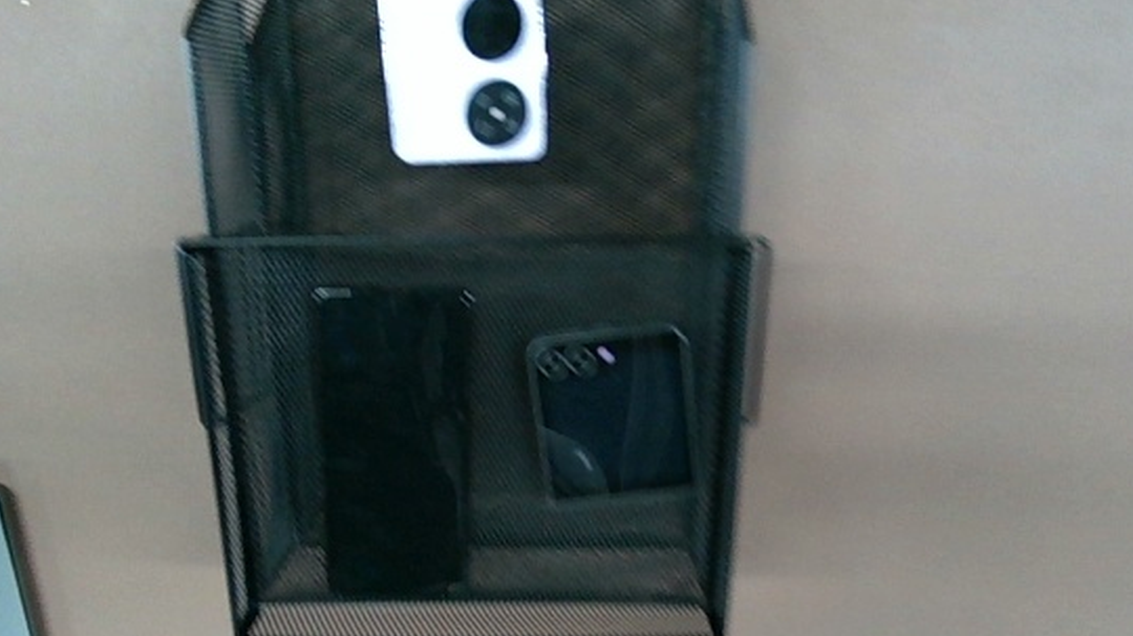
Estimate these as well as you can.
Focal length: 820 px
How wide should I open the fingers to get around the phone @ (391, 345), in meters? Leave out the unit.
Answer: 0.070
